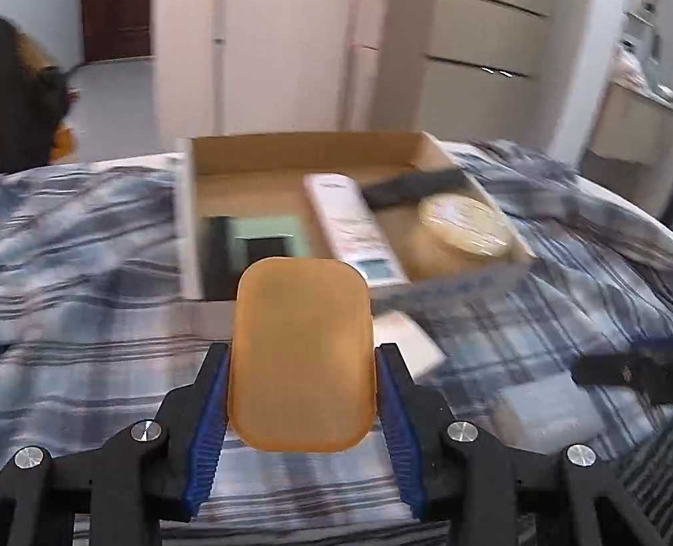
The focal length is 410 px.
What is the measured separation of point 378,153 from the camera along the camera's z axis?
39.2cm

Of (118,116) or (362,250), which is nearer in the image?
(362,250)

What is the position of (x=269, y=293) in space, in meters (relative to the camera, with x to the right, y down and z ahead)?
(-0.019, 0.006, 0.118)

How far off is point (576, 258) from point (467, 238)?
18.1cm

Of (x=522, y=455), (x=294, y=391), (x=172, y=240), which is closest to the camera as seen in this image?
(x=522, y=455)

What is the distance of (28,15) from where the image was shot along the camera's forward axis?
6.342 feet

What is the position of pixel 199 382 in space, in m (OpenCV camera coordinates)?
(-0.032, 0.026, 0.091)

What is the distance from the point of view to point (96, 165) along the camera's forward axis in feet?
1.243

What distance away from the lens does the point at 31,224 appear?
0.257m

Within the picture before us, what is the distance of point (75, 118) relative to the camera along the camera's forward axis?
220.8 centimetres

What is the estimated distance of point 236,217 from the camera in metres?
0.315

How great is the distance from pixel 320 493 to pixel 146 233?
22.3cm

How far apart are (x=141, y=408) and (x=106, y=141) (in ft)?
7.538

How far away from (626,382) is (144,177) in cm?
37.4

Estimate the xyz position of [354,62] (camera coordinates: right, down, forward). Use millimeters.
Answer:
(80, -784, 1382)

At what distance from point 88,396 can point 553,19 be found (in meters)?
1.681

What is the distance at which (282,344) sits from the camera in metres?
0.111

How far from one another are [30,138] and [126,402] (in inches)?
51.67

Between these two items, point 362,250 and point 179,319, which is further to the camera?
point 362,250

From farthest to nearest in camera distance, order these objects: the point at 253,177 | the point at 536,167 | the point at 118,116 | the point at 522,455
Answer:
the point at 118,116, the point at 536,167, the point at 253,177, the point at 522,455

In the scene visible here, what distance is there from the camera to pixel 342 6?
141.2cm

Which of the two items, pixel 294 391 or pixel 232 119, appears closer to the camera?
pixel 294 391

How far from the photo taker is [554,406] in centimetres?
20.6
